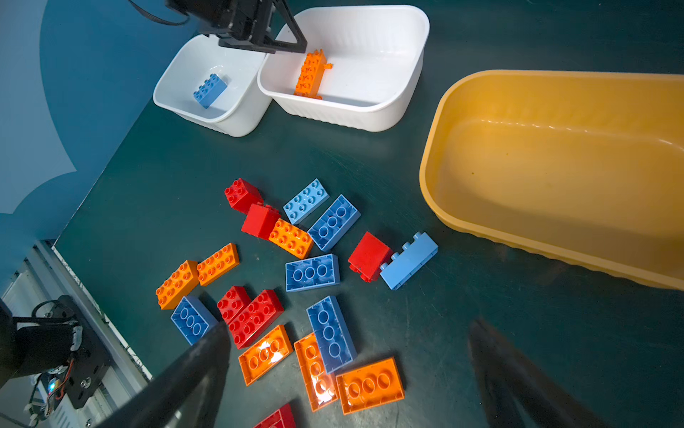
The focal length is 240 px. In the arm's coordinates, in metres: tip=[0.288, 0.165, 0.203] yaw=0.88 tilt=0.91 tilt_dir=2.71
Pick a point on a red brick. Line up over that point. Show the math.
Red brick: pixel (368, 255)
Spot straight below the gripper: (396, 326)
Offset right in the image ≈ -0.022 m
Offset up in the image ≈ 0.067 m
Image right, in the arm's axes = (cos(yaw), sin(yaw)) = (cos(0.88), sin(0.88)) = (0.637, 0.771)
Image up, in the arm's axes = (-sin(yaw), cos(yaw)) = (-0.771, 0.637)
Move = offset right × image right + offset up × image up = -0.022 × (0.637, 0.771) + 0.067 × (-0.771, 0.637) = (-0.066, 0.026) m
Goal = tip + move = (0.288, 0.165) + (-0.066, 0.026) = (0.222, 0.191) m
Length of the move = √((-0.066)² + 0.026²) = 0.071 m
Lined up before the move (within 0.02 m)? 0.071 ≥ 0.02, so no
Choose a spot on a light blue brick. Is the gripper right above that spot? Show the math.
Light blue brick: pixel (409, 261)
Spot straight below the gripper: (396, 326)
Offset right in the image ≈ 0.021 m
Offset up in the image ≈ 0.059 m
Image right, in the arm's axes = (cos(yaw), sin(yaw)) = (cos(0.88), sin(0.88)) = (0.637, 0.771)
Image up, in the arm's axes = (-sin(yaw), cos(yaw)) = (-0.771, 0.637)
Move = offset right × image right + offset up × image up = 0.021 × (0.637, 0.771) + 0.059 × (-0.771, 0.637) = (-0.032, 0.054) m
Goal = tip + move = (0.288, 0.165) + (-0.032, 0.054) = (0.256, 0.219) m
Length of the move = √((-0.032)² + 0.054²) = 0.063 m
Lined up (within 0.02 m)? 0.063 ≥ 0.02, so no
